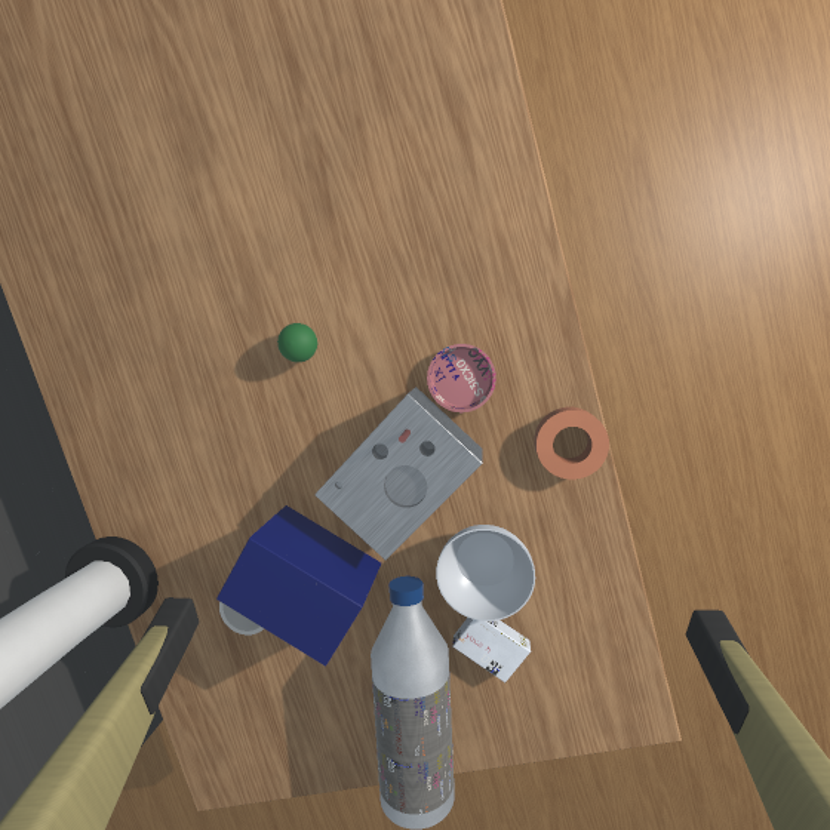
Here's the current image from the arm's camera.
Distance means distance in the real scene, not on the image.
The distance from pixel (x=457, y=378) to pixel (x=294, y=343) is 14.3 cm.
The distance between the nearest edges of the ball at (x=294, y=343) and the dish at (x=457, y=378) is 9.9 cm.
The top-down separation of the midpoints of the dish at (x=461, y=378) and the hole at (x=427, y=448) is 5.9 cm.
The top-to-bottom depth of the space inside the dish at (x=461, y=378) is 0.9 cm.
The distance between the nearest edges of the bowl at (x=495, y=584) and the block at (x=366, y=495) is 3.0 cm.
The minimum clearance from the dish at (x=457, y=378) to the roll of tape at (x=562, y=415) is 5.0 cm.
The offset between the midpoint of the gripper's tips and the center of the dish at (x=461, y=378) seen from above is 2.3 cm.
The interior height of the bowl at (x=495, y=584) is 3.3 cm.
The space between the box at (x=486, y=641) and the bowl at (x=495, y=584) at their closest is 0.9 cm.
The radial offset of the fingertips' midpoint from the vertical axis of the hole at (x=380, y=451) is 8.0 cm.
